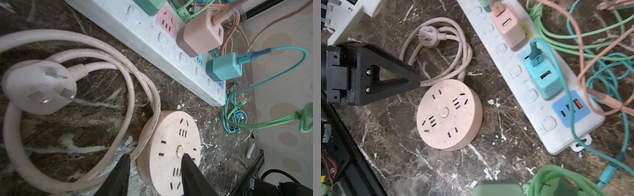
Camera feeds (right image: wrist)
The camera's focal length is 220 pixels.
Q: Checking: how far is the spot at (393, 6) from my camera right now?
A: The depth is 19.9 inches.
Q: Could you work out the distance between the spot at (560, 147) and the spot at (602, 160)?
A: My estimate is 2.3 inches.
Q: What's the depth of the spot at (426, 39) in this frame?
A: Roughly 15.8 inches from the viewpoint.
Q: Could you estimate how far the spot at (470, 4) is from the camera?
A: It's roughly 14.6 inches from the lens.
Q: Say the depth of the spot at (567, 153).
A: I'd estimate 10.6 inches.
Q: Tell which is farther away: the spot at (560, 147) or the spot at (409, 63).
A: The spot at (409, 63) is further.
Q: How much distance separates the camera from the spot at (602, 160)?
A: About 9.9 inches from the camera.
